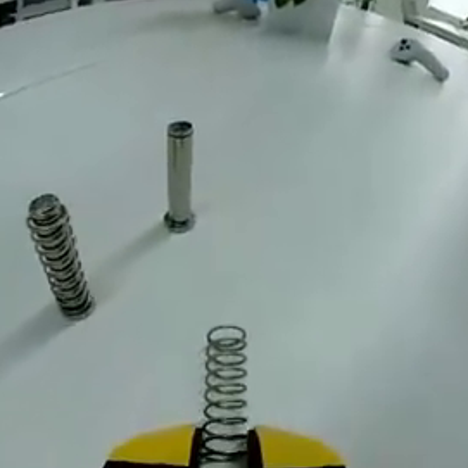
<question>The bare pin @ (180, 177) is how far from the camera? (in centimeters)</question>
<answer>~17.1 centimeters</answer>
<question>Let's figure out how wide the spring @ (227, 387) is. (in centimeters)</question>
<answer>~1.7 centimeters</answer>
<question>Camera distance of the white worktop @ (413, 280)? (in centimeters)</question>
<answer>~18.5 centimeters</answer>
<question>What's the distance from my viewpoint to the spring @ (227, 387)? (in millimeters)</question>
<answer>~137 millimeters</answer>
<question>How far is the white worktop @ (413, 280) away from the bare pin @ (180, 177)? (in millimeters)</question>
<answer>~137 millimeters</answer>
